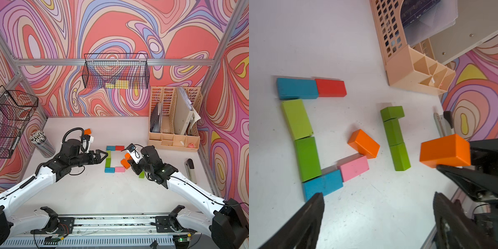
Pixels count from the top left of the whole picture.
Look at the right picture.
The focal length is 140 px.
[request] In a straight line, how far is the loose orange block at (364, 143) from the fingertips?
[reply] 185 millimeters
